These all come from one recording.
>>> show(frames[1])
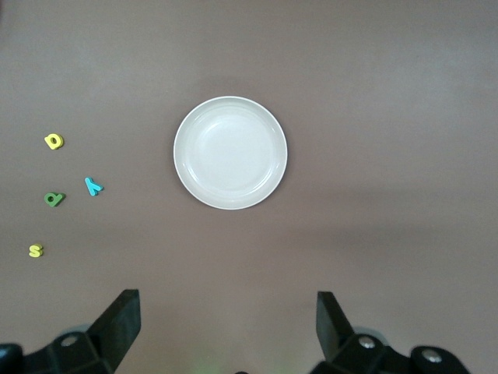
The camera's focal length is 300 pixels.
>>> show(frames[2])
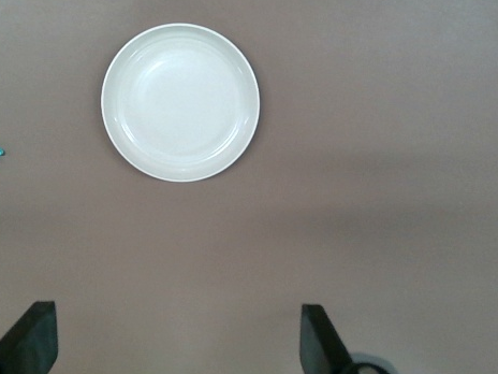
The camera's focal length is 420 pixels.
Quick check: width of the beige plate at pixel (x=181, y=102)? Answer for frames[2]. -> 0.199 m
